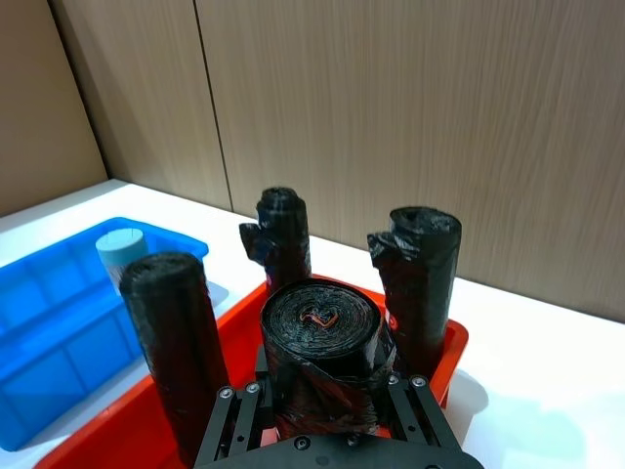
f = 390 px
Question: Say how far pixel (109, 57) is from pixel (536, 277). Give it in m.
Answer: 0.750 m.

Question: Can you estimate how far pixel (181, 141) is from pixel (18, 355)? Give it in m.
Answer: 0.402 m.

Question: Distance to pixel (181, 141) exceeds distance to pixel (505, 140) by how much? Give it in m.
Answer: 0.301 m.

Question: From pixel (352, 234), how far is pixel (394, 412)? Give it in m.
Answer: 0.406 m.

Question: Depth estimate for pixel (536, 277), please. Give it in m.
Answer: 0.403 m.

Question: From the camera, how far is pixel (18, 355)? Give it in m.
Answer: 0.394 m.

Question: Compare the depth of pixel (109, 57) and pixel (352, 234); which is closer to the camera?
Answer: Pixel (352, 234).

